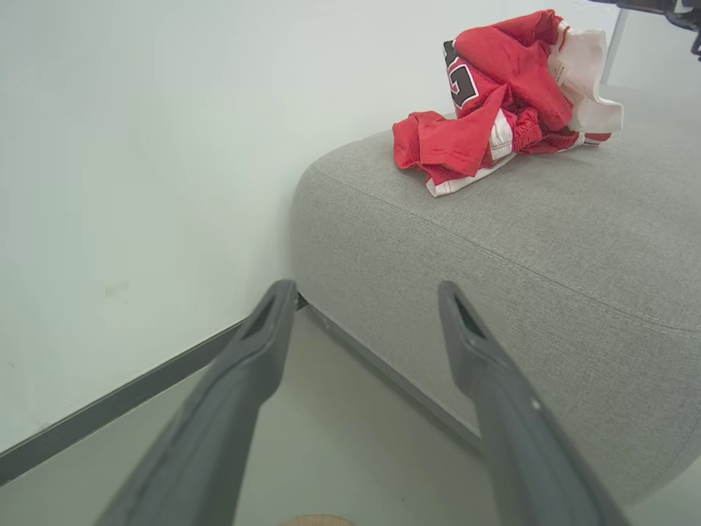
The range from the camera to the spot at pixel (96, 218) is 42.2 cm.
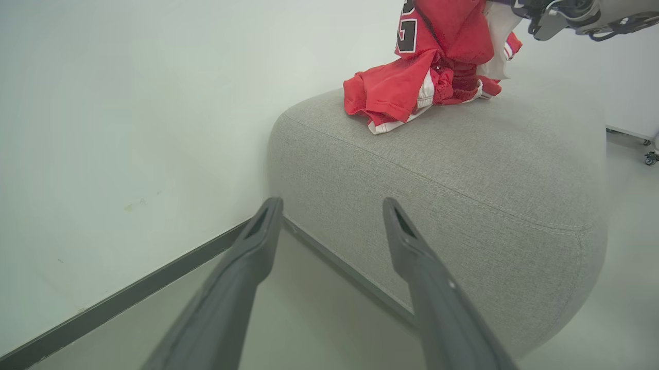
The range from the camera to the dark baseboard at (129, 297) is 47.4 cm.
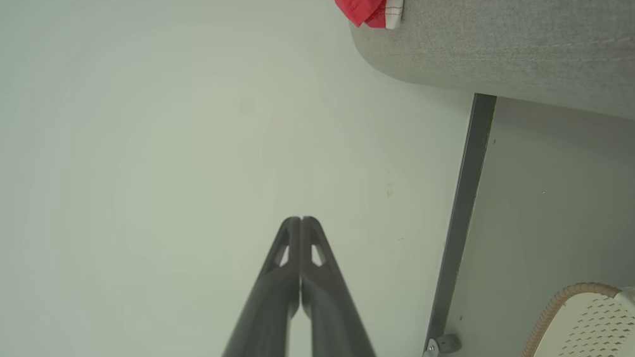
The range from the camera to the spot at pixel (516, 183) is 59.9 cm.
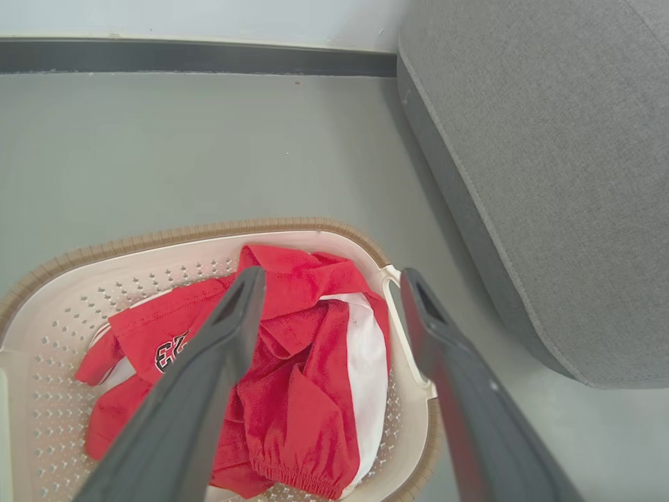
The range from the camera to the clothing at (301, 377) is 27.8 cm.
